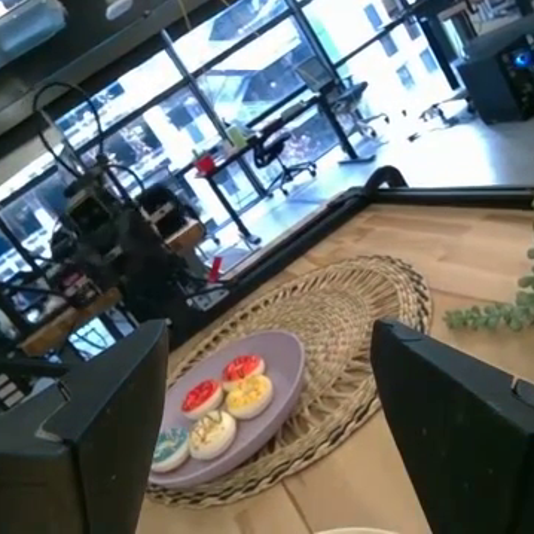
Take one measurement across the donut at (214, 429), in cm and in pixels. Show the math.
Actual size ≈ 4.9 cm
Edges: (191, 455), (231, 415)
Apparent size = √((231 - 191)² + (455 - 415)²) = 57 px
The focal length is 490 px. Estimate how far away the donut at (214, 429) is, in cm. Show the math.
Distance = focal length × actual size / apparent size = 490 × 4.9 / 57 = 42.1 cm
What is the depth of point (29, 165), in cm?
390.3
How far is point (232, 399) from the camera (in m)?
0.453
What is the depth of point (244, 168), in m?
4.316
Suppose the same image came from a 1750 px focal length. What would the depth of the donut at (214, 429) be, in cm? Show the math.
Distance = focal length × actual size / apparent size = 1750 × 4.9 / 57 = 150.4 cm
